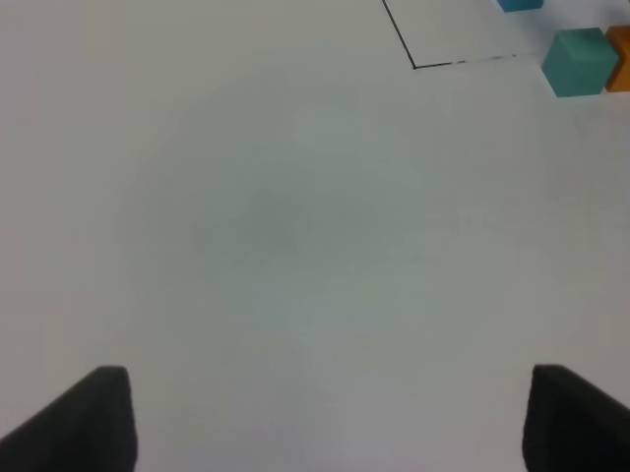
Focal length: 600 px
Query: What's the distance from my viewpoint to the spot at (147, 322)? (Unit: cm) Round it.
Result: 38cm.
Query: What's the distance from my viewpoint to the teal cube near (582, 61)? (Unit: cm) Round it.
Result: 50cm.
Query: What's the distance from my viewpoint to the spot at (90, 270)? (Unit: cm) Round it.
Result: 40cm.
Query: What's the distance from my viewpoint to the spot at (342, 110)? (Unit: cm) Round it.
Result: 50cm.
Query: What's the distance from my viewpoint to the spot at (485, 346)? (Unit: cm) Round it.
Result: 38cm.
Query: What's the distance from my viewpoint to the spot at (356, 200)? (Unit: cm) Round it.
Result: 45cm.
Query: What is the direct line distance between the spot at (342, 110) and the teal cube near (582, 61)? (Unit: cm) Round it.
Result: 20cm.
